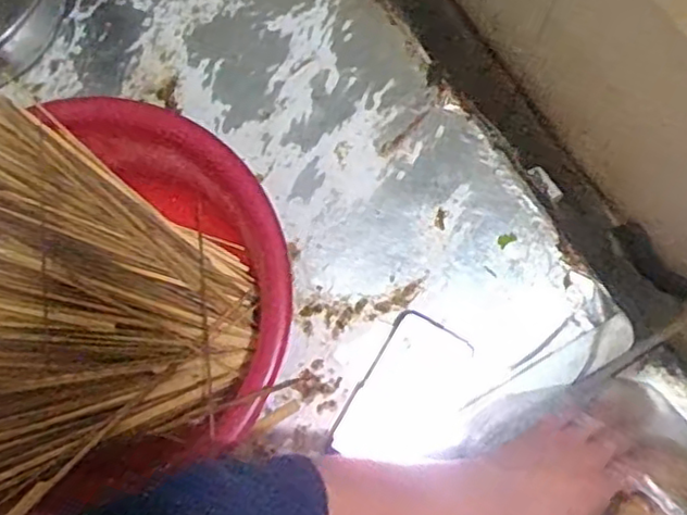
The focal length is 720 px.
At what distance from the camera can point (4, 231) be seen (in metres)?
0.61

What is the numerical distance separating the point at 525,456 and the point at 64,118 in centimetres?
50.0

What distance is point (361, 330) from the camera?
28.02 inches

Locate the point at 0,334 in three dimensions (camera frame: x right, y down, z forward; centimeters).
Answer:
(-28.7, 6.4, 59.8)

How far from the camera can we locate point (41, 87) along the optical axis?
2.646 feet

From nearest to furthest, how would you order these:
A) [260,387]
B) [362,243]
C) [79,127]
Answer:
[260,387]
[79,127]
[362,243]

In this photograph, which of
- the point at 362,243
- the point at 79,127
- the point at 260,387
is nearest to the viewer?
the point at 260,387

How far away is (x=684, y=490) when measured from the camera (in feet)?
2.24

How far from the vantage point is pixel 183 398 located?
622mm

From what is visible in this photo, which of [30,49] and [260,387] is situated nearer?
[260,387]

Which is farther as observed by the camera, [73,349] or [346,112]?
[346,112]

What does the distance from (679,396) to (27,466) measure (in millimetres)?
641

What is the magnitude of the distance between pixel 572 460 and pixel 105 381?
0.40 m

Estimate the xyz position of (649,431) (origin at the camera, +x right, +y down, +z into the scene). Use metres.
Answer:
(0.293, 0.167, 0.689)

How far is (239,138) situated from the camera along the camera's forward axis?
0.78 meters

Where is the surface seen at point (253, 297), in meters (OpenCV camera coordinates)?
(-0.085, 0.037, 0.677)

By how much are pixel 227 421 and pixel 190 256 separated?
0.17m

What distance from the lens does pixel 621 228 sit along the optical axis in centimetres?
77.9

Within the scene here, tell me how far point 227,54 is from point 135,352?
1.221 ft

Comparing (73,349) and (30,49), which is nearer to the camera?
(73,349)

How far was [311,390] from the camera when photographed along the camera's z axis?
693 millimetres

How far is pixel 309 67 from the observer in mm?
804

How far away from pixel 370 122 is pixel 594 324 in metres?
0.32
